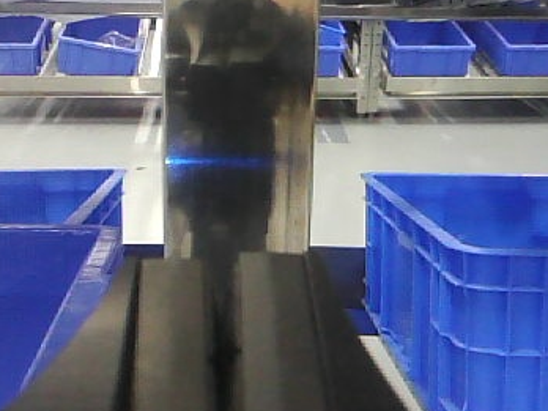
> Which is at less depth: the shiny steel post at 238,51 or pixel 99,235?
shiny steel post at 238,51
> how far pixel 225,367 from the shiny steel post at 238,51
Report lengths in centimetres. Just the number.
17.5
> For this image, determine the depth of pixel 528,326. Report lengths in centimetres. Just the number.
58.5
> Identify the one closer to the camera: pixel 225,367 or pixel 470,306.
pixel 225,367
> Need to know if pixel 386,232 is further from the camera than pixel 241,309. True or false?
true
